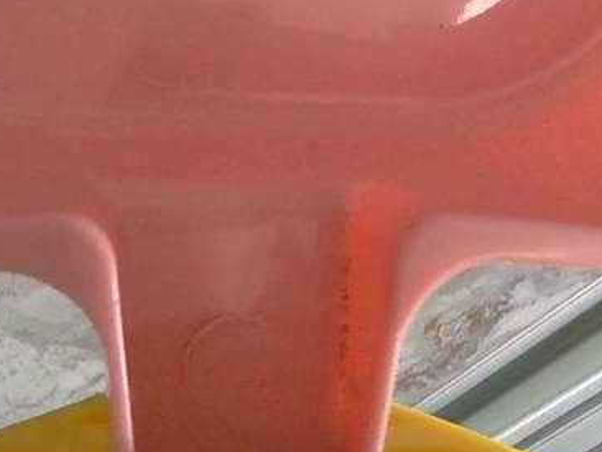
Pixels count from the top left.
[INFO] depth at the spot at pixel (254, 12) (inches): 3.3
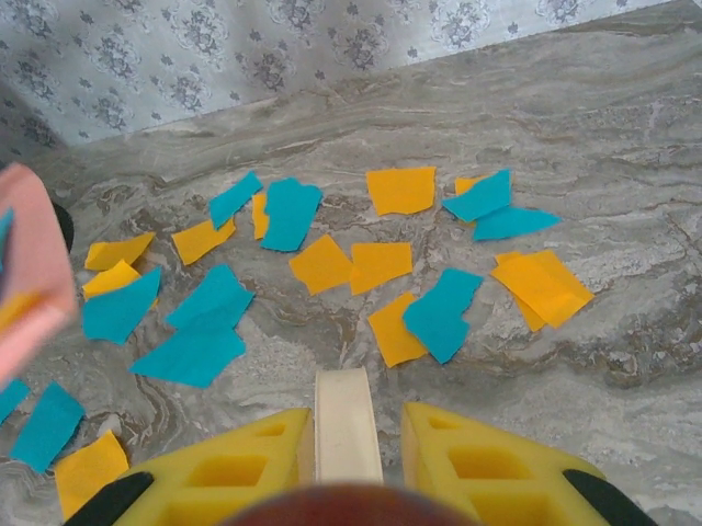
[INFO] depth at the spot at pixel (670, 424) (inches): 9.5
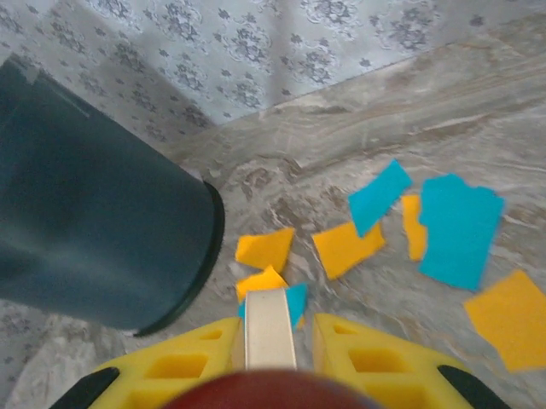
[INFO] depth at the spot at pixel (379, 221) (inches): 11.8
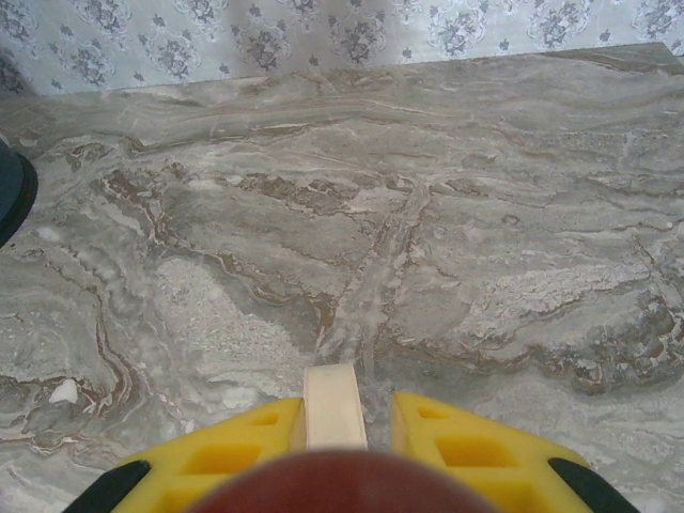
[INFO] depth at the spot at pixel (131, 17) (inches): 19.0
